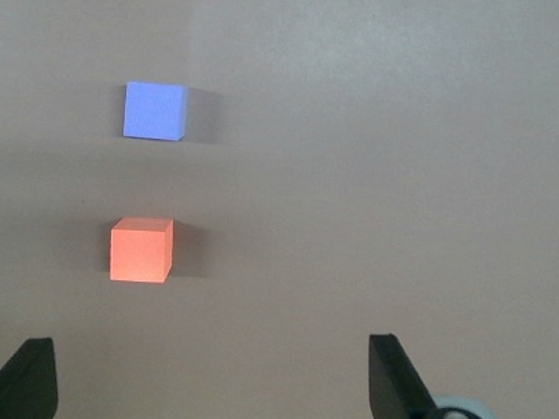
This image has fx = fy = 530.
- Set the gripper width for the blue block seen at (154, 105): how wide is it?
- 2.6 in
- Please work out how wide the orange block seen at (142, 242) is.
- 2.7 in
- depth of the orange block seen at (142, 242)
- 23.6 in
